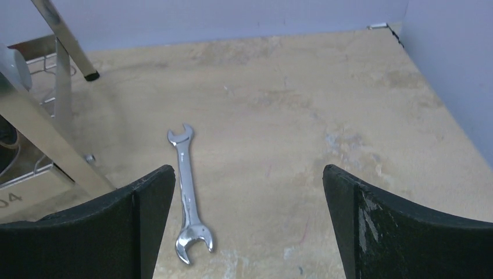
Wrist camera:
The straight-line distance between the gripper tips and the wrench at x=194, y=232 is twelve centimetres.
